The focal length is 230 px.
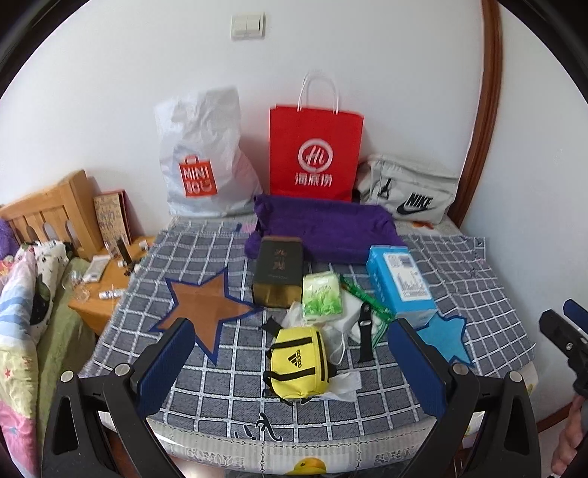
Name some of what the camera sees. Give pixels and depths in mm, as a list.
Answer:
- checked bedspread (483, 294): 409 mm

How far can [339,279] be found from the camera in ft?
1.14

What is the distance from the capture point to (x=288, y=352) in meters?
0.28

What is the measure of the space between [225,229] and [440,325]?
50.9 cm

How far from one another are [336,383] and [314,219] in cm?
41.6

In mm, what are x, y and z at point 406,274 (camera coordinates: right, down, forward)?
(202, 61, 375)

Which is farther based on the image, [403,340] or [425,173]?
[425,173]

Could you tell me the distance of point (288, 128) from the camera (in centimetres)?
50.5

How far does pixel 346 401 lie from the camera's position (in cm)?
25.1

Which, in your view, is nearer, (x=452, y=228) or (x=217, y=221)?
(x=217, y=221)

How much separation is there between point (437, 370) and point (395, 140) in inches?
28.71

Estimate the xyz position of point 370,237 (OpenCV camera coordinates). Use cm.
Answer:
(18.6, -0.6, 54.5)

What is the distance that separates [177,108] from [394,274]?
53.7 centimetres

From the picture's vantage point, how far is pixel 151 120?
1.799 ft

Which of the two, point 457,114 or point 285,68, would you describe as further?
point 457,114

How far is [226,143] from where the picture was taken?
1.468ft

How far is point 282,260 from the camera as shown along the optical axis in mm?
378

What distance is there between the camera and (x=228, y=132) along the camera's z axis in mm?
439
